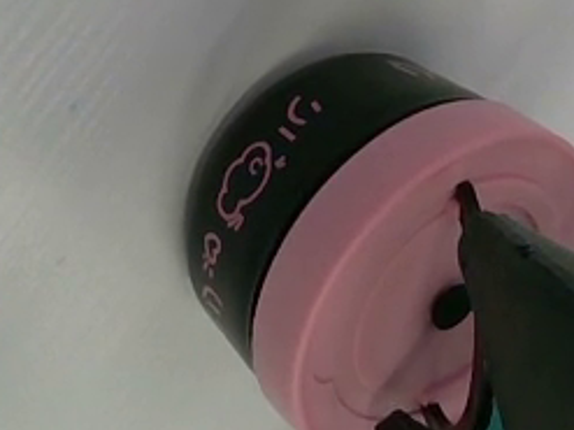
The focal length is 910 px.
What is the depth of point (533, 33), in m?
0.36
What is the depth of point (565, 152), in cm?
27.3
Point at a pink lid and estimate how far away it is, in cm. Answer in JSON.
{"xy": [347, 342], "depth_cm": 26.2}
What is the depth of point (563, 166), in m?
0.28
